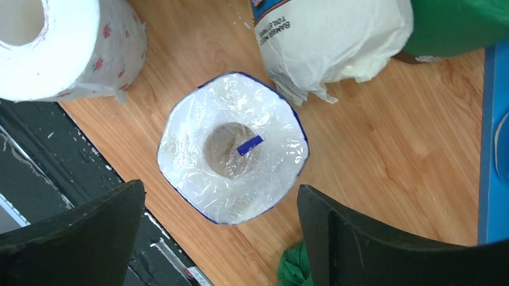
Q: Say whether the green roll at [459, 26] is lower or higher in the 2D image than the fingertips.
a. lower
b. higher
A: b. higher
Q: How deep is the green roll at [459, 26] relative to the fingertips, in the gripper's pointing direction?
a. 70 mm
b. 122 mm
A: b. 122 mm
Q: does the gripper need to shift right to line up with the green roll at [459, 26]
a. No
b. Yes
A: b. Yes
